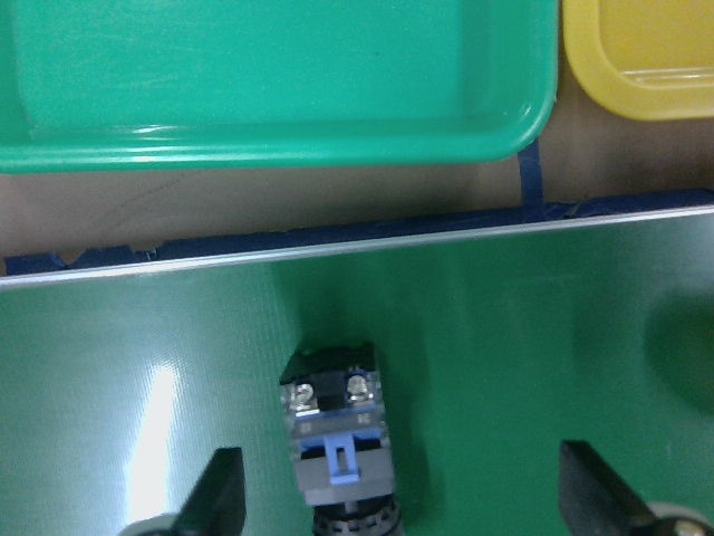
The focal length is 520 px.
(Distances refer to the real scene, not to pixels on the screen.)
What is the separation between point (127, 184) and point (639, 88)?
22.3cm

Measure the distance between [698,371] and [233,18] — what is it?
0.233m

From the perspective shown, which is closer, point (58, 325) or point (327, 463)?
point (327, 463)

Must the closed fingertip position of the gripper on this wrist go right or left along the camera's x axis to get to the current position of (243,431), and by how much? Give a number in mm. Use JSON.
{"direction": "left", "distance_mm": 53}

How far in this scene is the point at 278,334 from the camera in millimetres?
182

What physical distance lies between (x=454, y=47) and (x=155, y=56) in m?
0.132

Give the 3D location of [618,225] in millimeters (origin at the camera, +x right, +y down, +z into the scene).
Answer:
(88, -15, 176)

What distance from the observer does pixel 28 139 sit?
0.732 feet

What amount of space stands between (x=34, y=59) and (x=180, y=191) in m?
0.084

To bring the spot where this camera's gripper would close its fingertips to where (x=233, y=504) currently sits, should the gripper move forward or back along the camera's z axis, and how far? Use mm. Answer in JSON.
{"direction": "back", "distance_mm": 25}

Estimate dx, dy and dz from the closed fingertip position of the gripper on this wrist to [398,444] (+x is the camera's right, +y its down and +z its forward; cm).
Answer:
(0.3, 0.6, 2.8)

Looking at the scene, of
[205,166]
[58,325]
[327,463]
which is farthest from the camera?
[205,166]

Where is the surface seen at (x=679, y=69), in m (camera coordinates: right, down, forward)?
(0.145, -0.090, 0.234)

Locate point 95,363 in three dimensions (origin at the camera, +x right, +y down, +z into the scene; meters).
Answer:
(-0.093, 0.034, 0.183)

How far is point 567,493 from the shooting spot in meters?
0.140

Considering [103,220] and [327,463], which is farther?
[103,220]

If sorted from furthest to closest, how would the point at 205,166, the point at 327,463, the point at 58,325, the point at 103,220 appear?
the point at 103,220, the point at 205,166, the point at 58,325, the point at 327,463

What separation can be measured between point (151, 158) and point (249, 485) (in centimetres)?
13.3

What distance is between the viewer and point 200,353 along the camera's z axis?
7.19 inches

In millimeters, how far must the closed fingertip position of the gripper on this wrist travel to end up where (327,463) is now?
22

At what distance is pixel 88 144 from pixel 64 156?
0.037 ft

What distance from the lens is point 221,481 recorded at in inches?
4.93

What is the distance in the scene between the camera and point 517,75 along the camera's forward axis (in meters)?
0.215

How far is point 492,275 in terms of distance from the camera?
17.8 centimetres

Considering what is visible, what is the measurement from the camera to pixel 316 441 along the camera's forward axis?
155 millimetres

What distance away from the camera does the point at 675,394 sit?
186mm

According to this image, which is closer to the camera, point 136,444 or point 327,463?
point 327,463
